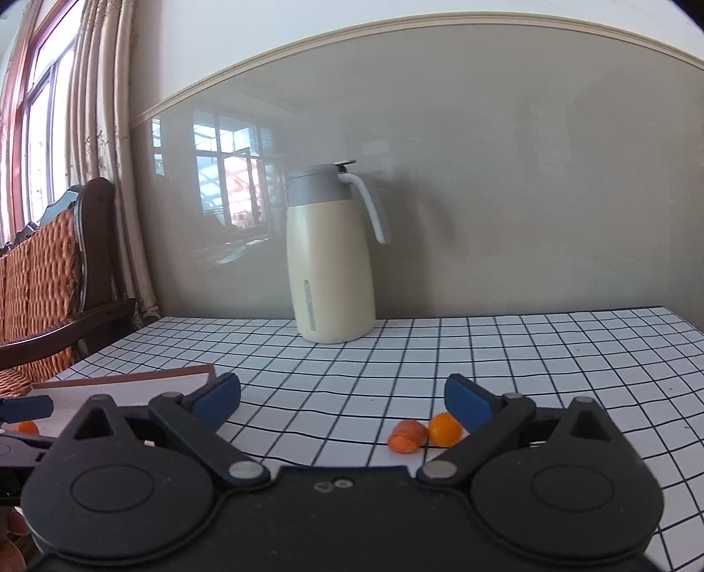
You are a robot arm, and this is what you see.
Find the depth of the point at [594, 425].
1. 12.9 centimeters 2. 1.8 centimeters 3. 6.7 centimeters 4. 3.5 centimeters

3

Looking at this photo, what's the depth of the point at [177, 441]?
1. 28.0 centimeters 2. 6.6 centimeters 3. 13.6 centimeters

2

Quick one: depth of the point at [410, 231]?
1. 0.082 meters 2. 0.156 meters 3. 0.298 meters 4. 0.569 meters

4

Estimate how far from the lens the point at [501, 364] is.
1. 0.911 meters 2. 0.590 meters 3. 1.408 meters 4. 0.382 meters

4

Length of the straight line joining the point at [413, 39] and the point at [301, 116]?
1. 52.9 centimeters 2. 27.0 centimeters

2

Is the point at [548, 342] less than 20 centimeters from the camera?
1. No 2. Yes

1

